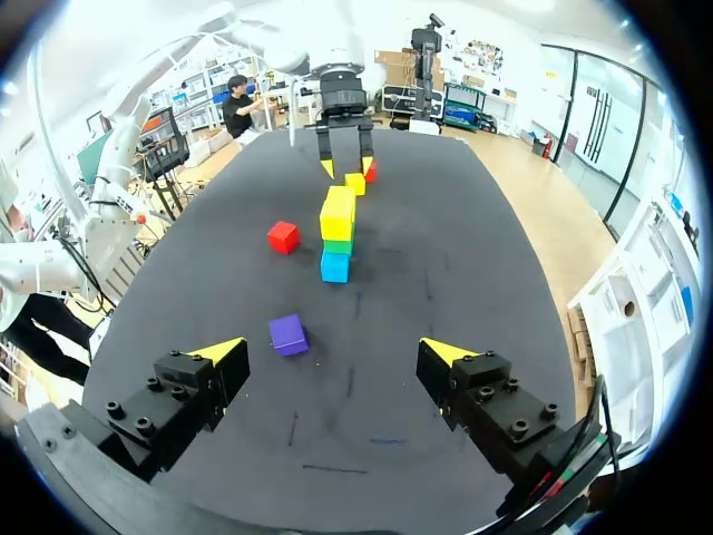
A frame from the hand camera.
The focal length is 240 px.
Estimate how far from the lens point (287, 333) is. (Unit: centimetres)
20.9 centimeters.
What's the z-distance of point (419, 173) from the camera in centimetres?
45.5 centimeters.
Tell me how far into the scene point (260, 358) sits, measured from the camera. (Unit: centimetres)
22.1 centimeters.
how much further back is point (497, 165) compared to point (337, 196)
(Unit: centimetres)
192.1 centimeters.
